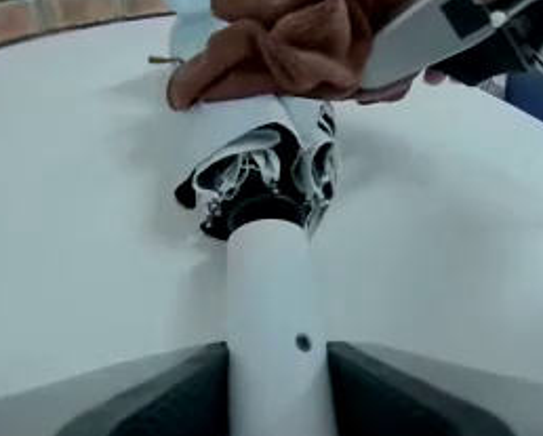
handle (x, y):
283,361
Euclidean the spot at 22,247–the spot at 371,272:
0.176 m.
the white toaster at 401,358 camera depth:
No white toaster visible.
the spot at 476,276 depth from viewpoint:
0.158 m.
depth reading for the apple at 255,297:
Apple not found.
